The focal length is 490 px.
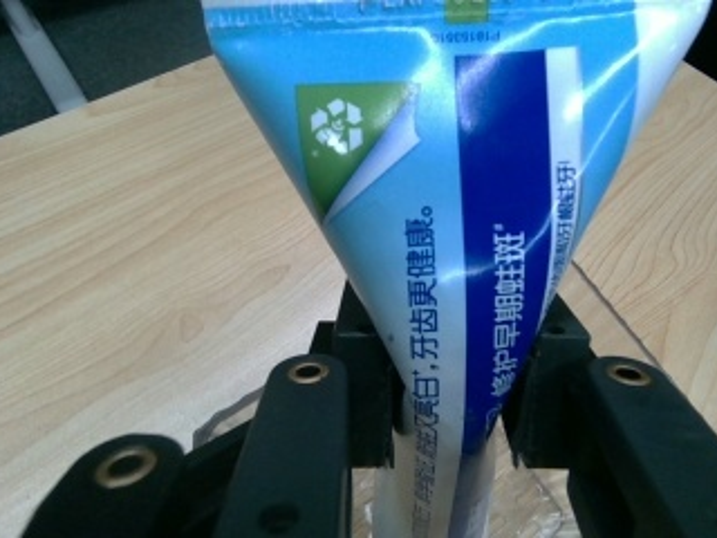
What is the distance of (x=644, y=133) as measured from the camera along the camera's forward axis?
326 mm

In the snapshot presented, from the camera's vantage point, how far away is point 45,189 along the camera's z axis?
11.26 inches

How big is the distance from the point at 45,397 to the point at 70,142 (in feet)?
0.521

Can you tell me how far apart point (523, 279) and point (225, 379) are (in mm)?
196

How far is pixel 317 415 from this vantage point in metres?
0.064

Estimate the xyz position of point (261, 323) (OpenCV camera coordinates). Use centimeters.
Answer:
(-4.8, 2.8, 24.7)

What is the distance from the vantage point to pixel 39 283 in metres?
0.255

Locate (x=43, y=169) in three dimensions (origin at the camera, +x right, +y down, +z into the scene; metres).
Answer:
(-0.182, -0.058, 0.293)

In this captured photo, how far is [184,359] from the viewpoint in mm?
236

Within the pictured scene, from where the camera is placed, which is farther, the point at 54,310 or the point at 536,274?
the point at 54,310

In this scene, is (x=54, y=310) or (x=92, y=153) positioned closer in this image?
(x=54, y=310)

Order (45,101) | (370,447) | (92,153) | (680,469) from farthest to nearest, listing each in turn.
1. (45,101)
2. (92,153)
3. (370,447)
4. (680,469)

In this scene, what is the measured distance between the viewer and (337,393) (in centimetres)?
6.8

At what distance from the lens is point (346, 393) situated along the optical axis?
68 millimetres

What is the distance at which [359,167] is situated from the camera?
0.193ft

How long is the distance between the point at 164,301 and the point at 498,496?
0.185 meters

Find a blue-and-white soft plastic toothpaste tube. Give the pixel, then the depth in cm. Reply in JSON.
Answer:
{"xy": [455, 225], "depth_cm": 6.0}

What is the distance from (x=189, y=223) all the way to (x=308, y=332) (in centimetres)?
9.5
